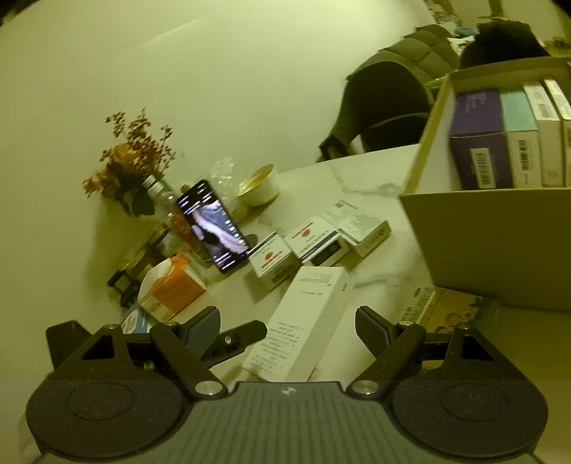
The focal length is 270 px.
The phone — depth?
467mm
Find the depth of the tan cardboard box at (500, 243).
125mm
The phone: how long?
164mm
